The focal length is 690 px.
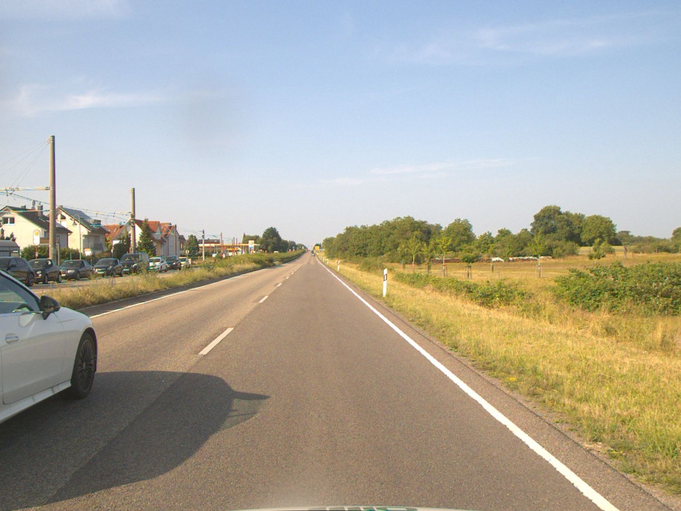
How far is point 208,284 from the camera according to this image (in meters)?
37.8

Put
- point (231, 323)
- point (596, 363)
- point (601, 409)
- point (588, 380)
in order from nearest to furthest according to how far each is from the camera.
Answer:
point (601, 409)
point (588, 380)
point (596, 363)
point (231, 323)

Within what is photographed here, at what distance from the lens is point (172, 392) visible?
801 centimetres

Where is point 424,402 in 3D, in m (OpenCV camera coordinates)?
(0.93, 1.56, 7.72)

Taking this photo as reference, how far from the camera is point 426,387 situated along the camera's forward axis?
8672 millimetres

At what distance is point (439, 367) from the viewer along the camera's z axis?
1022 centimetres

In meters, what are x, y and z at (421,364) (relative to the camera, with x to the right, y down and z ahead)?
(1.23, 1.58, 10.47)

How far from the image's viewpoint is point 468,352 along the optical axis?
1213cm

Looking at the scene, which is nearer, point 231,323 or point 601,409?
point 601,409

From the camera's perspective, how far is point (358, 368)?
32.9 feet

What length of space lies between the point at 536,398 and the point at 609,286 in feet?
63.7

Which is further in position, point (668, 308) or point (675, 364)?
point (668, 308)

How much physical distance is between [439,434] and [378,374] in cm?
319

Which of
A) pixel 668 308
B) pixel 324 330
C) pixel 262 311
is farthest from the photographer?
pixel 668 308

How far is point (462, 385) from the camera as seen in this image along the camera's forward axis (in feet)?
28.6

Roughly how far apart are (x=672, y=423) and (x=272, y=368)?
5197 mm

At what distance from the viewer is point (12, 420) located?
5526 millimetres

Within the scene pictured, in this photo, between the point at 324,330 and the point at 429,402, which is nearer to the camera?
the point at 429,402

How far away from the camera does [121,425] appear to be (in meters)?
6.44

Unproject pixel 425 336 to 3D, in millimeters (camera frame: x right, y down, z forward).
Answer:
(1842, 1668, 14982)

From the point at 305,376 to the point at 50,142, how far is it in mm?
54246

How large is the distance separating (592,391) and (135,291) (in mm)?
17915

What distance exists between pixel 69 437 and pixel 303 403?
2510mm
